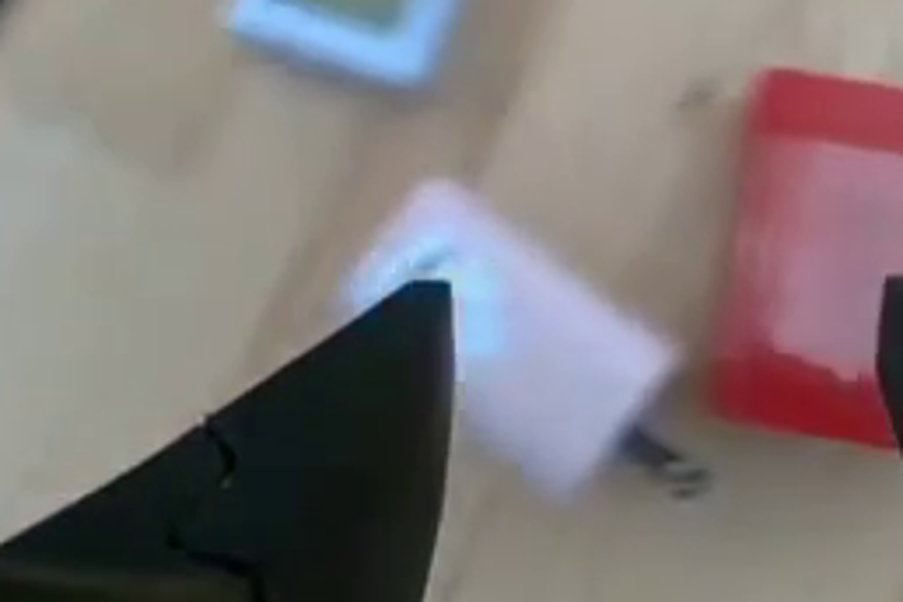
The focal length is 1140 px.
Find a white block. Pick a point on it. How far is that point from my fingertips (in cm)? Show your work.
Where the fingertips would meet: at (682, 330), depth ≈ 10.9 cm
White block: at (512, 355), depth ≈ 15.7 cm
Forward = object depth - fingertip depth = 15.7 - 10.9 = 4.8 cm
Right of the fingertips ≈ -1.9 cm
Down from the fingertips ≈ 1.2 cm
Distance = √(forward² + right² + down²) = √(4.8² + (-1.9)² + 1.2²) = 5.3 cm
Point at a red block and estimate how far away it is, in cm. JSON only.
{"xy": [876, 246], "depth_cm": 17.3}
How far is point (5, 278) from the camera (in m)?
0.202
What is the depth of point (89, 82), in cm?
20.8
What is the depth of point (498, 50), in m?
0.208
